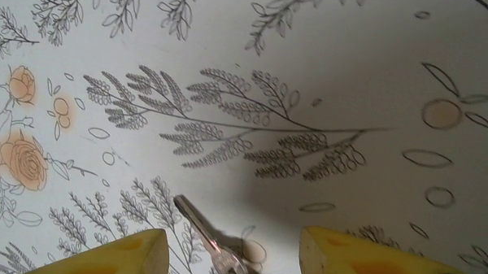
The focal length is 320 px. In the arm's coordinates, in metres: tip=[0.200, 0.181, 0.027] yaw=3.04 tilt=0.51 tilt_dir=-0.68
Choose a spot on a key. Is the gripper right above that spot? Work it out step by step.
Key: at (226, 263)
Where the gripper would land: (255, 216)
Gap right in the image ~ -0.012 m
Gap up in the image ~ -0.021 m
Image right, in the arm's axes = (cos(yaw), sin(yaw)) = (cos(3.04), sin(3.04)) = (-0.995, 0.101)
Image up, in the arm's axes = (-sin(yaw), cos(yaw)) = (-0.101, -0.995)
Move = gap right * image right + gap up * image up = -0.012 * (-0.995, 0.101) + (-0.021) * (-0.101, -0.995) = (0.014, 0.020) m
Target = tip + move = (0.200, 0.181) + (0.014, 0.020) = (0.214, 0.201) m
Distance to move = sqrt(0.014**2 + 0.020**2) = 0.024 m
Lined up (within 0.02 m)? 0.024 >= 0.02, so no
